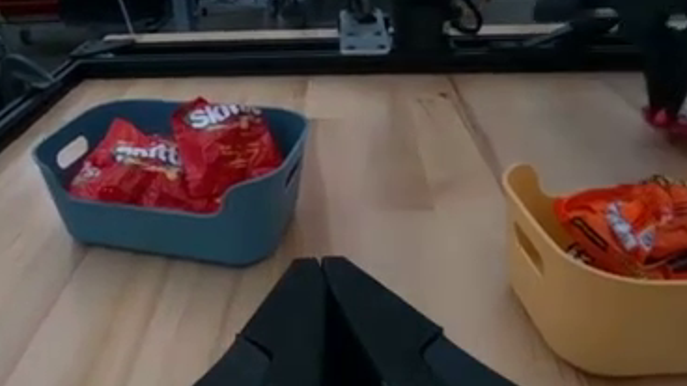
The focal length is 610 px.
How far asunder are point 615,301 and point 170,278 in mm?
214

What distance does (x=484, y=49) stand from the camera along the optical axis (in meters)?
0.63

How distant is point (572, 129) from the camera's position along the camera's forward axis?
50.7 cm

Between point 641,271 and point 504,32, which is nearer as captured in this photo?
point 641,271

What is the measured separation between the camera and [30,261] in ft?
1.11

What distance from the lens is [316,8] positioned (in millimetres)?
2991

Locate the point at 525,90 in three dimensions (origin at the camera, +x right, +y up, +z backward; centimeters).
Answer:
(16.4, 9.5, -58.5)

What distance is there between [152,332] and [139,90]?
0.37 m

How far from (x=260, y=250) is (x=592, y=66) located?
43.8cm

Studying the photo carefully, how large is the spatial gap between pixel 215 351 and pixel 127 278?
0.08 metres

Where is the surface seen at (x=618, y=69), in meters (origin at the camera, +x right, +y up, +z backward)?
(0.264, 0.121, -0.629)

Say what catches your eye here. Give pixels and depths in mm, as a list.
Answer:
- blue tray (213, 230): 320 mm

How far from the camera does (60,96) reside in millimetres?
569

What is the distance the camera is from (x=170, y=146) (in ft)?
1.13

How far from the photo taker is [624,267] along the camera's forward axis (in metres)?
0.27

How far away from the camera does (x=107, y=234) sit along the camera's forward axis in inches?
13.05

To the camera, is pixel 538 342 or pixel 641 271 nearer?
pixel 641 271

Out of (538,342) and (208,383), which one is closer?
(208,383)
